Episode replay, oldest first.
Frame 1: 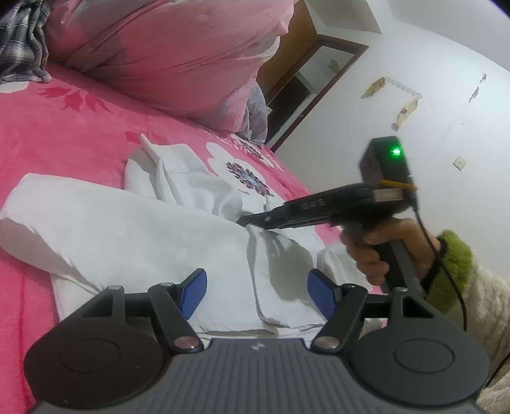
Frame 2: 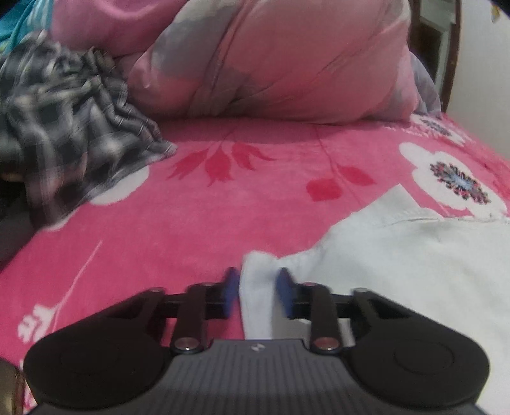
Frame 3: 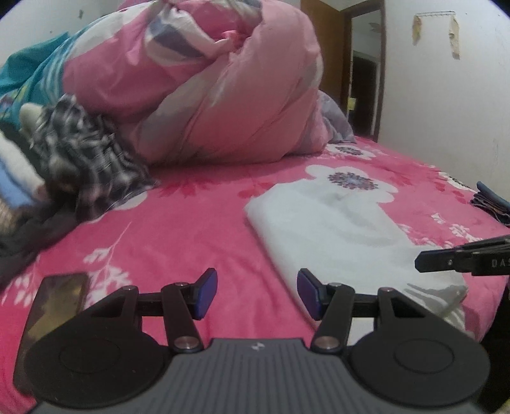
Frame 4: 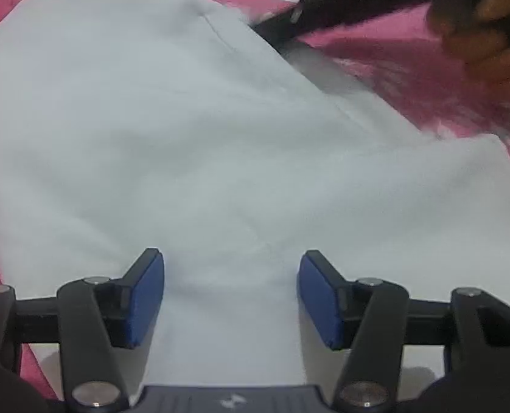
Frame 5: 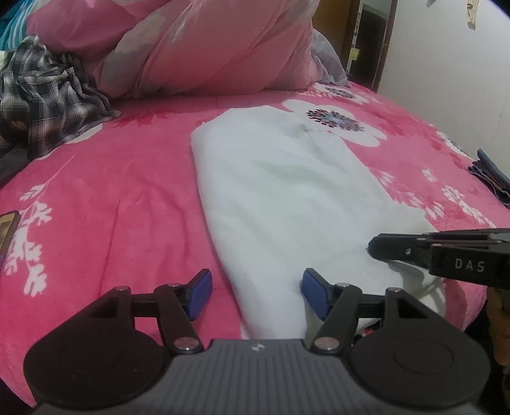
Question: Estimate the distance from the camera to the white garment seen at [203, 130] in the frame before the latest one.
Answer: The white garment seen at [203, 130] in the frame before the latest one appears at a camera distance of 19 centimetres.

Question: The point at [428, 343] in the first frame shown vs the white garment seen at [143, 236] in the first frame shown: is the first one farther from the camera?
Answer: No

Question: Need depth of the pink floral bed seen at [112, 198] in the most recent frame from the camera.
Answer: The pink floral bed seen at [112, 198] in the most recent frame has a depth from the camera of 21 centimetres.

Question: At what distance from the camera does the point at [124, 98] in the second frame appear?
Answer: The point at [124, 98] in the second frame sits 27 centimetres from the camera.

